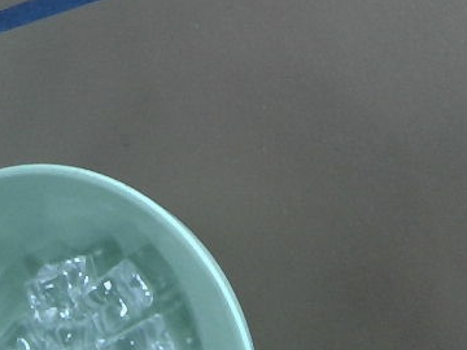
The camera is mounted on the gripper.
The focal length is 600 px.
Measured across, the ice near (x=119, y=298) comes to 2.3 cm.
